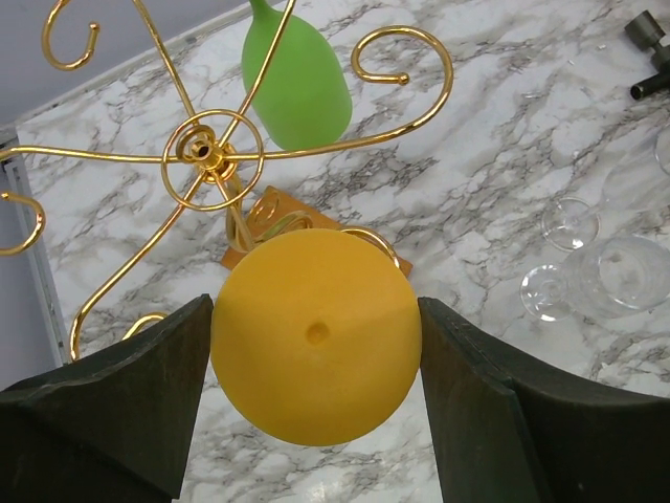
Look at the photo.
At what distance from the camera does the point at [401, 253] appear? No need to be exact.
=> 515 mm
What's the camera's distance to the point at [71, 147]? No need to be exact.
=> 605 mm
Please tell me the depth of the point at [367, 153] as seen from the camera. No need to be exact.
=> 545 mm
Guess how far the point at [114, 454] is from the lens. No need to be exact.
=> 77 mm
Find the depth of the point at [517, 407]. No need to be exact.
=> 68 mm
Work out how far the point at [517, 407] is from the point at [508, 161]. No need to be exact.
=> 510 mm
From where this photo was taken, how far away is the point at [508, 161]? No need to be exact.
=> 520 mm
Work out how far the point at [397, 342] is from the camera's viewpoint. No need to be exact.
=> 137 mm
